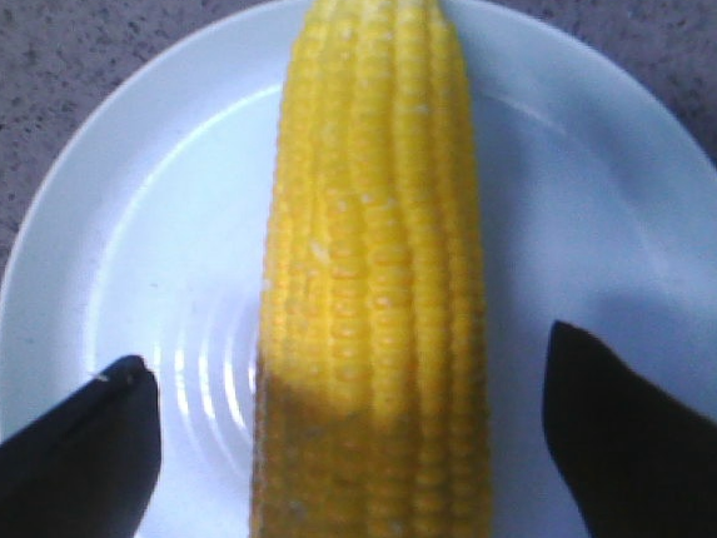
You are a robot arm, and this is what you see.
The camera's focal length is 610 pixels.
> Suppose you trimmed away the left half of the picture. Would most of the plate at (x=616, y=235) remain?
Yes.
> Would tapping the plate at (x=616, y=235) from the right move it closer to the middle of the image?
Yes.
